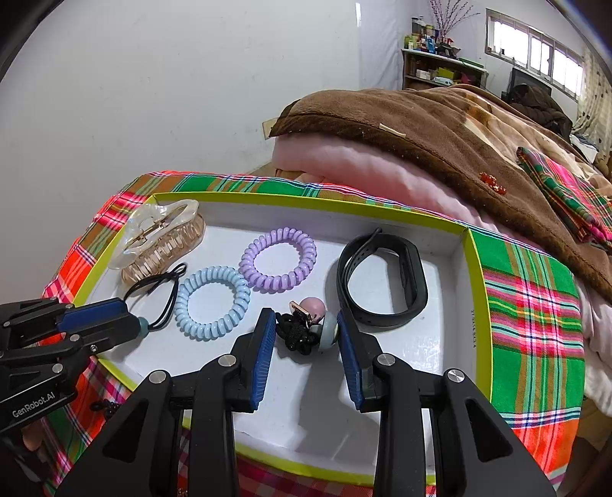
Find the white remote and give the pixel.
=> not found
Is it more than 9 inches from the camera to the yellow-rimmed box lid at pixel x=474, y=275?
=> no
